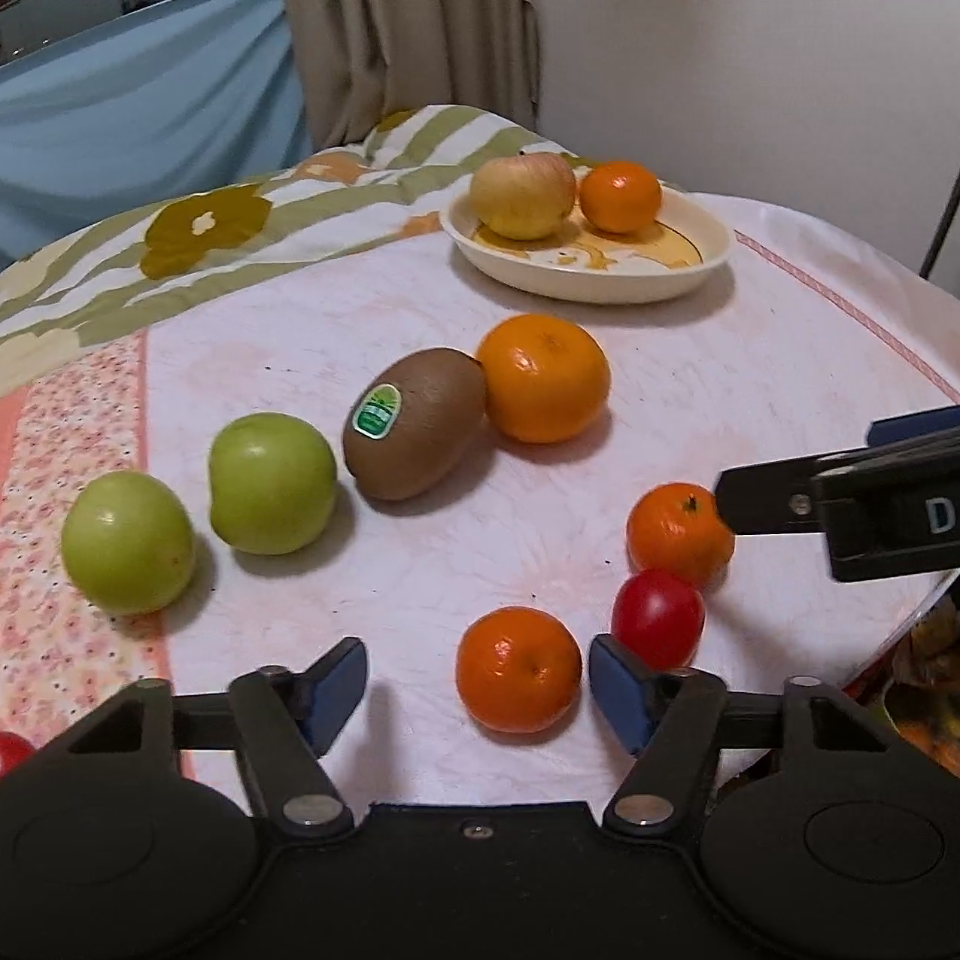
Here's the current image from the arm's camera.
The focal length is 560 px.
The brown kiwi — how wide is it in reality? Answer in a sentence.
Edge to edge, the brown kiwi spans 0.045 metres.
Quick check: how far is the apple @ column 271, row 469 from the brown kiwi @ column 418, row 417? Answer in a sentence.
In the real scene, the apple @ column 271, row 469 and the brown kiwi @ column 418, row 417 are separated by 0.055 metres, point to point.
Along the viewing direction, how far away is the large orange @ column 548, row 377? Answer in a sentence.
From the viewpoint of this photo, the large orange @ column 548, row 377 is 0.212 metres away.
Please, the length of the brown kiwi? Answer in a sentence.
The overall length of the brown kiwi works out to 0.066 metres.
I want to know how far the apple @ column 271, row 469 is from the camera. Answer in a sentence.
The z-distance from the camera to the apple @ column 271, row 469 is 0.184 metres.
